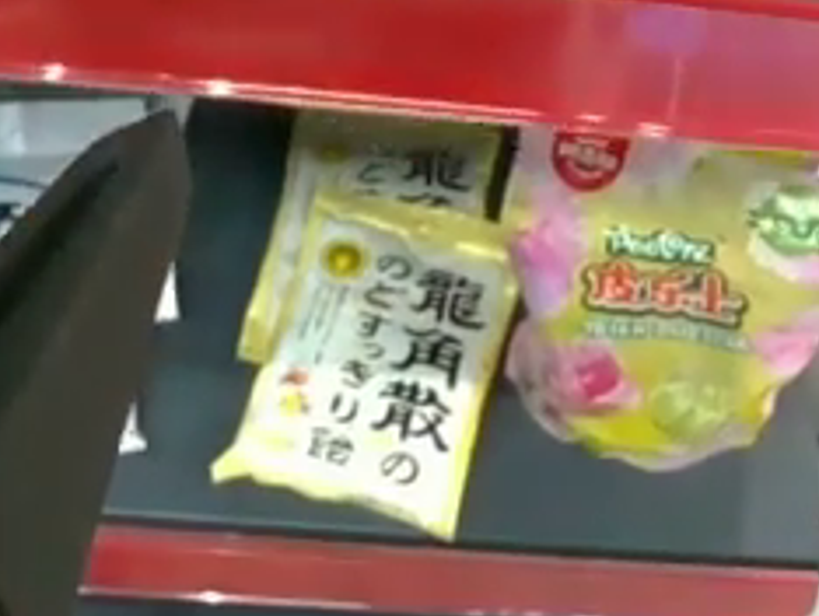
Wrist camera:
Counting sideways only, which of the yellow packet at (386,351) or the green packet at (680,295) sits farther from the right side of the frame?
the yellow packet
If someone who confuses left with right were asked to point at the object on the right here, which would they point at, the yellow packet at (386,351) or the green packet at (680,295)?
the yellow packet
